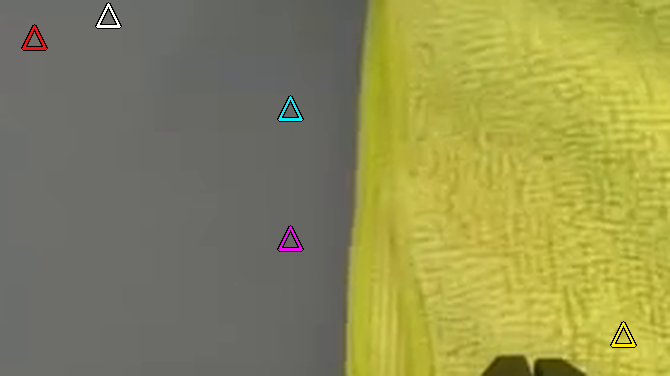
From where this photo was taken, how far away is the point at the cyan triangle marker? 20.0 cm
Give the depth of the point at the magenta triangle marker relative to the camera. 18.3 cm
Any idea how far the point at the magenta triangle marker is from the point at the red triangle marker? 10.7 cm
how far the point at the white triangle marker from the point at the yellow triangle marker 16.9 cm
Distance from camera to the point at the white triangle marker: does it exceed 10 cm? yes
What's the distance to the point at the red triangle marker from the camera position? 23.8 cm
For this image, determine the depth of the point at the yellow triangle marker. 13.0 cm
